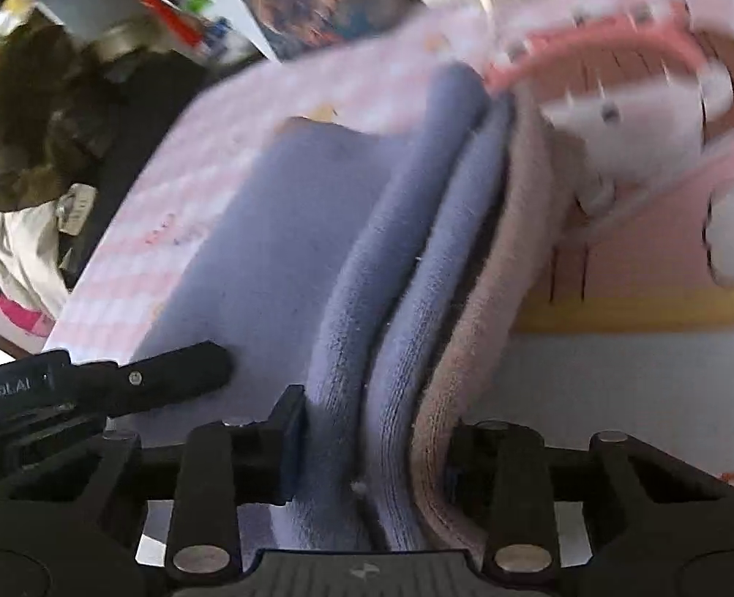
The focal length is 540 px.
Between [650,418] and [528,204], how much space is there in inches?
3.49

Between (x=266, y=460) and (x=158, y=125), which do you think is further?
(x=158, y=125)

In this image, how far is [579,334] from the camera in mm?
197

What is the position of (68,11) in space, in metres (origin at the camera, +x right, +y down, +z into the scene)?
(-0.505, -0.478, 0.729)

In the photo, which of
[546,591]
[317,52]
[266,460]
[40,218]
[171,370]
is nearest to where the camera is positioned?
[546,591]

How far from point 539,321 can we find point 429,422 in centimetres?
11.0

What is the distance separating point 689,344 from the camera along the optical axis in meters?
0.167

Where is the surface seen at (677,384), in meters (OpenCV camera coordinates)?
(0.106, 0.030, 0.164)

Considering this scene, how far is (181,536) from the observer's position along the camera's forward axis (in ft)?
0.205

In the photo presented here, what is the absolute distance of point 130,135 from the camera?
0.644 m

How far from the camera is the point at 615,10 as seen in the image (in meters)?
0.277

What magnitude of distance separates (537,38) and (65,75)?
646mm

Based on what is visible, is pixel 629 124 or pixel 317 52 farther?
pixel 317 52

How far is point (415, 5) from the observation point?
43.4 cm

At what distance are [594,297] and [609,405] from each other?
0.046 m

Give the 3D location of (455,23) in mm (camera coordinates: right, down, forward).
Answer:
(69, -209, 378)

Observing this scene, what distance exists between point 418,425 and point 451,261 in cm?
4.1

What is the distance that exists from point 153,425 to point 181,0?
2.128 feet

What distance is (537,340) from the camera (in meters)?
0.208

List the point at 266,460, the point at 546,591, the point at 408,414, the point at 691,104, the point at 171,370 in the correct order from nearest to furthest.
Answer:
the point at 546,591 → the point at 266,460 → the point at 408,414 → the point at 171,370 → the point at 691,104

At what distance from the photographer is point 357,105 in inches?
15.61

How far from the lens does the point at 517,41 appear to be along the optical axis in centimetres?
31.9

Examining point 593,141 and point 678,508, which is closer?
point 678,508
